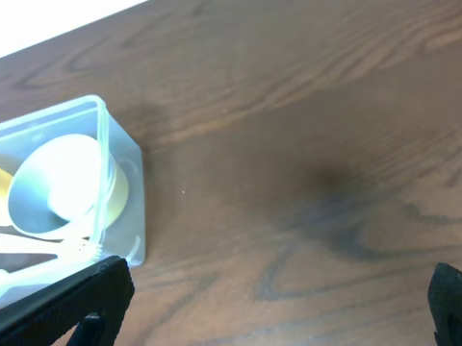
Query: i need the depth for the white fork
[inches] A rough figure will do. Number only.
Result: 15
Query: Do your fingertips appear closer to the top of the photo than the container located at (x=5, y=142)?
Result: no
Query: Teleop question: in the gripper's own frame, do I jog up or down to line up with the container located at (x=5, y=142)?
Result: down
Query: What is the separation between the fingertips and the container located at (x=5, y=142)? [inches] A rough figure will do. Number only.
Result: 16
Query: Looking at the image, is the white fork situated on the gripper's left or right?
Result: left
